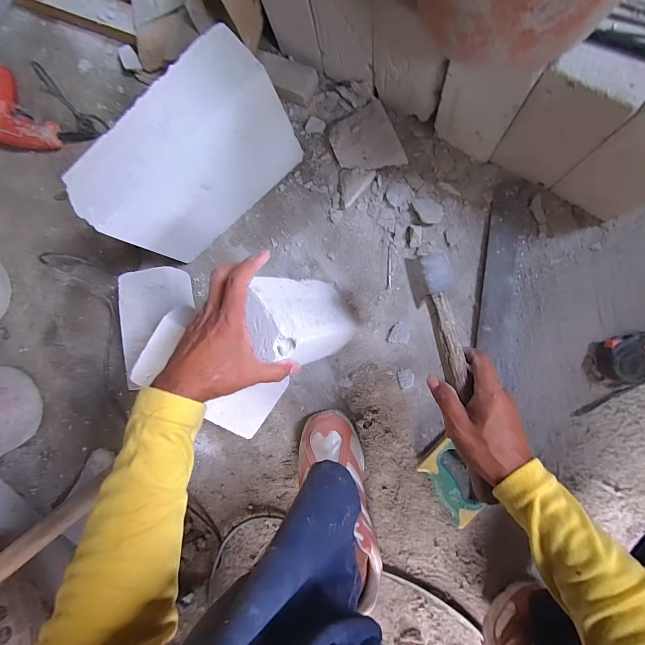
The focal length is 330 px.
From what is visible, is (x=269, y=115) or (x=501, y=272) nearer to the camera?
(x=269, y=115)

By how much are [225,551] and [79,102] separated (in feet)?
2.961

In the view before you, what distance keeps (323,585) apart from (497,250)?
50.2cm

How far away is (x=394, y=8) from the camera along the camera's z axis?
0.388 m

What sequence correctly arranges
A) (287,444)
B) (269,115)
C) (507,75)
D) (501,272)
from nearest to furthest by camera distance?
(507,75)
(269,115)
(501,272)
(287,444)

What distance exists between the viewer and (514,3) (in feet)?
0.860

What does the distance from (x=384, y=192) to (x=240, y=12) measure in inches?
12.89

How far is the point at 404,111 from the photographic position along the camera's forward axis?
1.758 feet

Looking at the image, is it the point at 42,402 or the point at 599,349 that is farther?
the point at 42,402

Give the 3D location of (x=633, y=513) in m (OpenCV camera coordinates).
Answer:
(0.465, 0.285, 0.501)

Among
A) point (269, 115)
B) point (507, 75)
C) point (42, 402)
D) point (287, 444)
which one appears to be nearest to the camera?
point (507, 75)

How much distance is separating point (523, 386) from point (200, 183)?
57.4 cm

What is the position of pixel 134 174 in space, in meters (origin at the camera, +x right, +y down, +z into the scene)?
(-0.248, -0.195, 0.442)

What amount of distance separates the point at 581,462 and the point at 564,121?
0.479m

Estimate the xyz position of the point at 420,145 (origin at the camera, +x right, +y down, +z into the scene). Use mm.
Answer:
(161, -290, 548)

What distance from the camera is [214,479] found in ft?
2.021

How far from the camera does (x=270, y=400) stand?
1.649 feet

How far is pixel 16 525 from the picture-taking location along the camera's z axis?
0.651 metres

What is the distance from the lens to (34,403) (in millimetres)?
656

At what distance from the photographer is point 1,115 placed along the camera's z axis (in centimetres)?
65.4

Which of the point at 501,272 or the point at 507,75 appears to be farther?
the point at 501,272

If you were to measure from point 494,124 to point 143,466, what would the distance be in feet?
1.891

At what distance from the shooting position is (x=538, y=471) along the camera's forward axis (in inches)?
12.86
